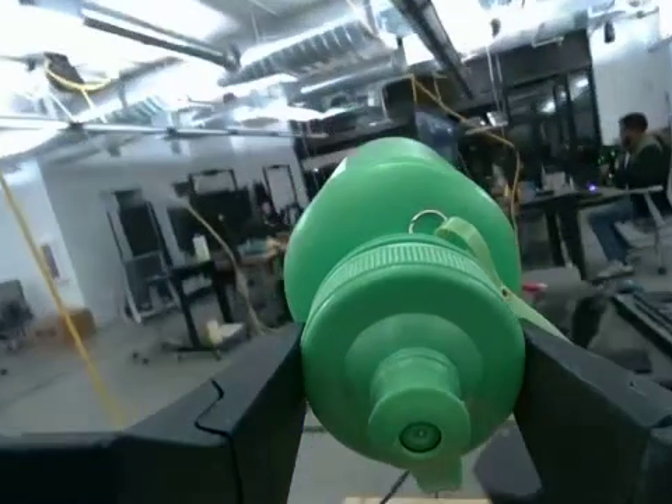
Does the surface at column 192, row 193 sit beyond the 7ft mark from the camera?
yes
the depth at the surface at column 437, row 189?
0.4ft
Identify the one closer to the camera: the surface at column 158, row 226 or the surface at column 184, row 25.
the surface at column 184, row 25
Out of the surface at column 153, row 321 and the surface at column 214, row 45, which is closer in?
the surface at column 214, row 45
